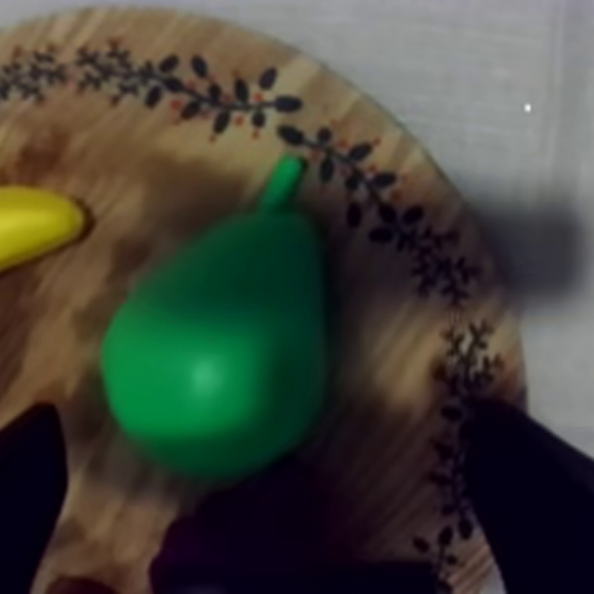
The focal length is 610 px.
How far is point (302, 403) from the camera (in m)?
0.174
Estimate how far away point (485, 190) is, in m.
0.195
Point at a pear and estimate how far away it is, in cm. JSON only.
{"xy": [220, 364], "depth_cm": 16.4}
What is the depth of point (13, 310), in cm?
23.5
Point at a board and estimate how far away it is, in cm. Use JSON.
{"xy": [196, 141], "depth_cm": 20.4}
